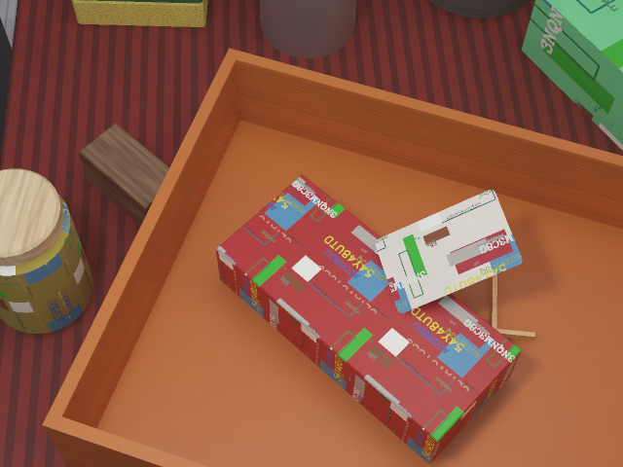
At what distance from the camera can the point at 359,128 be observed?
75.5cm

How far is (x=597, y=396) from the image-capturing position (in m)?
0.685

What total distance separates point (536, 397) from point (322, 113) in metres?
0.253

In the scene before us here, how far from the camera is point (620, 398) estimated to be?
0.685m

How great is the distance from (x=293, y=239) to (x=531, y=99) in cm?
24.9

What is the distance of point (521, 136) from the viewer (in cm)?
70.3

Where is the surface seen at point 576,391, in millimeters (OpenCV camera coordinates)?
(177, 106, 687)

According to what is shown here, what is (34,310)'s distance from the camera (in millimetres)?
670

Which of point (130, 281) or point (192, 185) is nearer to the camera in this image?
point (130, 281)

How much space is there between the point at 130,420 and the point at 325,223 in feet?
0.602

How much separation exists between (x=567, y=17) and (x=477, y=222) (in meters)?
0.207

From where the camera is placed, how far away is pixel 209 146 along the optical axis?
28.91 inches

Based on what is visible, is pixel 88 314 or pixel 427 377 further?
pixel 88 314

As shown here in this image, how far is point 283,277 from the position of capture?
676 millimetres

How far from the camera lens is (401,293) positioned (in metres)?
0.666

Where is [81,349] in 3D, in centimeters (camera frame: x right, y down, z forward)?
(-13.9, 7.0, 62.0)

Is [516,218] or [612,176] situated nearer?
[612,176]
